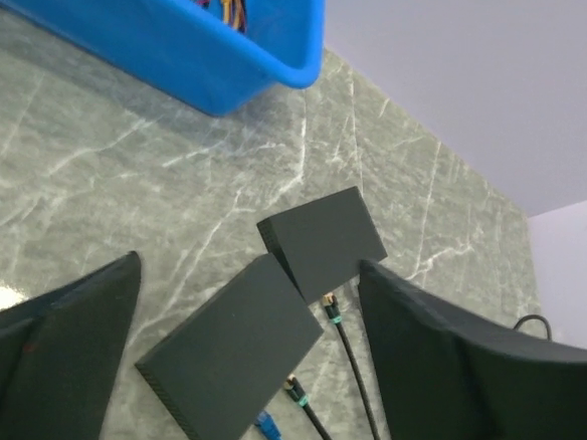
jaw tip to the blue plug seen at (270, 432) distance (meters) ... 0.260
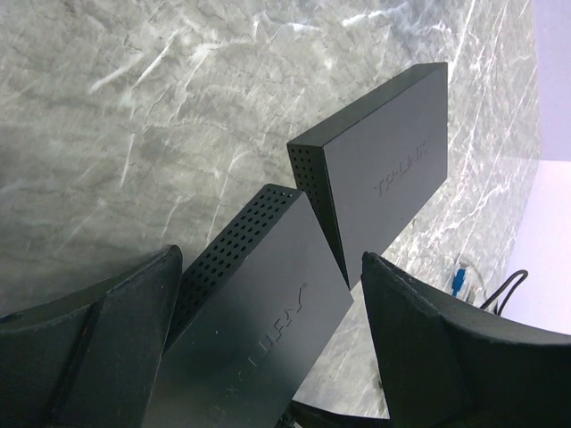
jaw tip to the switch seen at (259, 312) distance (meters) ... 0.029
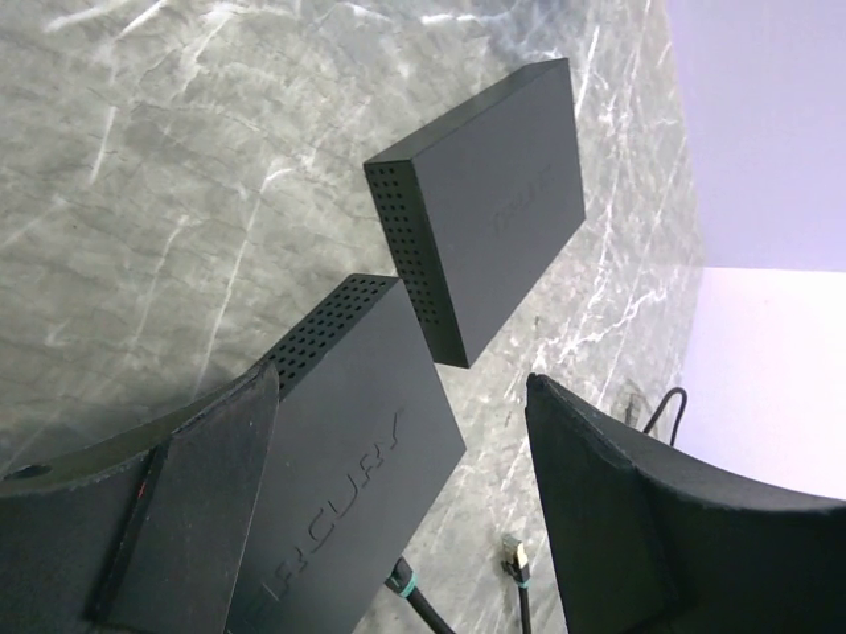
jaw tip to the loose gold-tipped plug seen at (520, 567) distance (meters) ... 0.268
